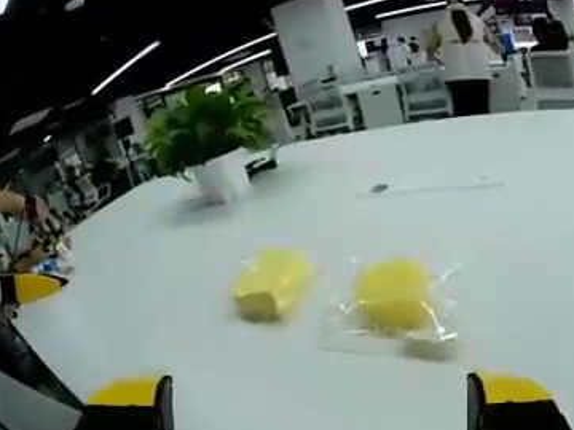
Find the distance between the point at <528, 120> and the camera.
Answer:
Close to 0.781 m.
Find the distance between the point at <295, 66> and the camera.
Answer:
Close to 5.561 m.
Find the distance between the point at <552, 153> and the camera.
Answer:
Close to 0.540 m.
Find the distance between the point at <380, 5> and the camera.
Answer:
Close to 5.560 m.
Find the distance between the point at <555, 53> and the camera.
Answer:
Close to 1.615 m.
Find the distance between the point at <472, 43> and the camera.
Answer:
Close to 2.134 m.
